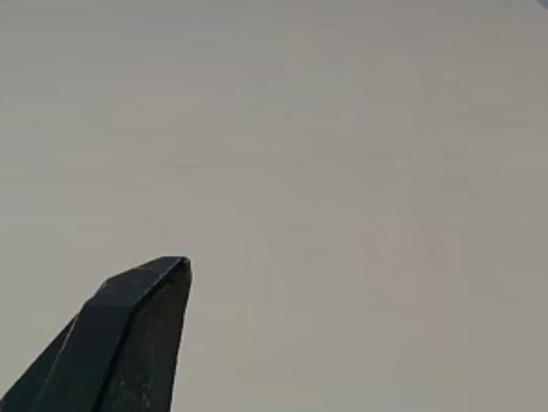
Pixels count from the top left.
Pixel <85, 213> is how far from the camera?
42.1 centimeters
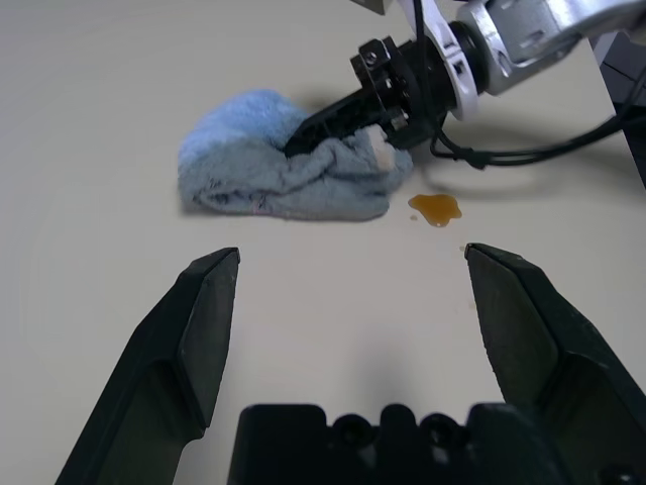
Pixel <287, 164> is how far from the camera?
26.6 centimeters
